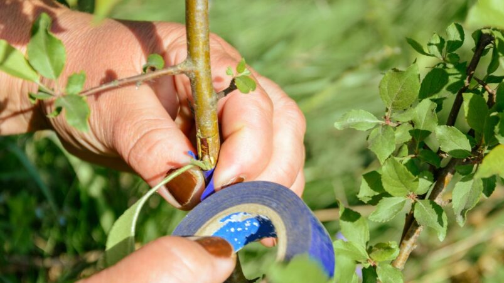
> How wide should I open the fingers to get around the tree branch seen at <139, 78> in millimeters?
3
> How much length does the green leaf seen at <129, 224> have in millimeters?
47
